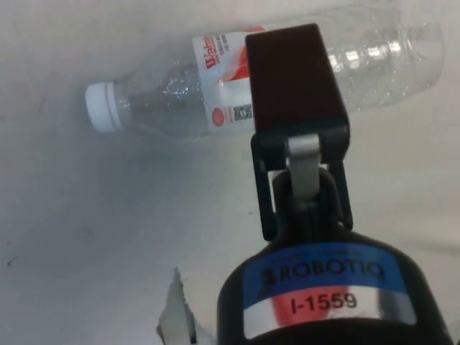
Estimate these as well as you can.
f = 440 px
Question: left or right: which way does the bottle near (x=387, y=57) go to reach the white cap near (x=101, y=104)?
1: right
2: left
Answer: 2

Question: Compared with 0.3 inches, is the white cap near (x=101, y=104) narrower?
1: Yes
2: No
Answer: 2

